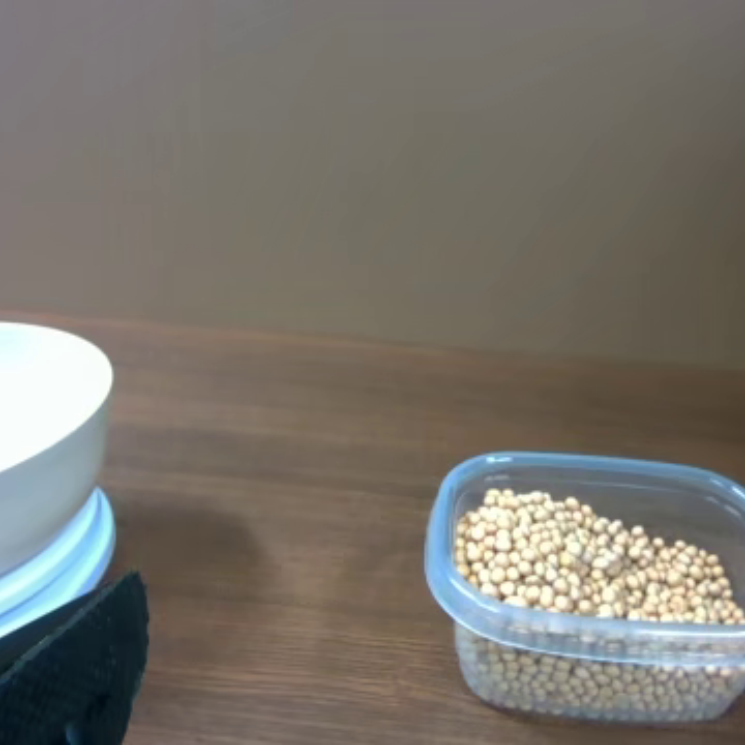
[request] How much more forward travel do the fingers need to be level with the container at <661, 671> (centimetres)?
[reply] ~11.6 centimetres.
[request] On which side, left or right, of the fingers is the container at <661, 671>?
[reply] Right.
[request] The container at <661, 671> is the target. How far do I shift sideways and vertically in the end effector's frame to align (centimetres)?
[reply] 7.2 centimetres to the right, then 14.2 centimetres down.
